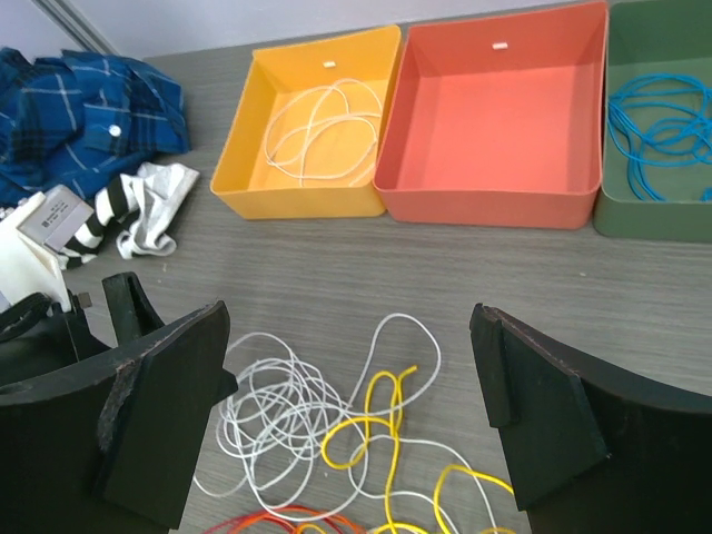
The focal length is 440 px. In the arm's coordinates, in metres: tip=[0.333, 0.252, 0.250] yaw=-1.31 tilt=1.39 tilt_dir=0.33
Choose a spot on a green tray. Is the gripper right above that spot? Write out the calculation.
Green tray: at (663, 36)
Where the gripper would land: (455, 423)
Gap right in the picture ≈ 0.224 m
Gap up in the picture ≈ 0.315 m
Picture right, in the arm's axes = (cos(yaw), sin(yaw)) = (cos(-1.31), sin(-1.31)) = (0.258, -0.966)
Picture up, in the arm's axes = (-sin(yaw), cos(yaw)) = (0.966, 0.258)
Move = gap right * picture right + gap up * picture up = 0.224 * (0.258, -0.966) + 0.315 * (0.966, 0.258) = (0.362, -0.135) m
New position = tip + move = (0.333, 0.252) + (0.362, -0.135) = (0.695, 0.117) m
Length of the move = sqrt(0.362^2 + (-0.135)^2) = 0.386 m
Lined up (within 0.02 m)? 0.386 >= 0.02, so no
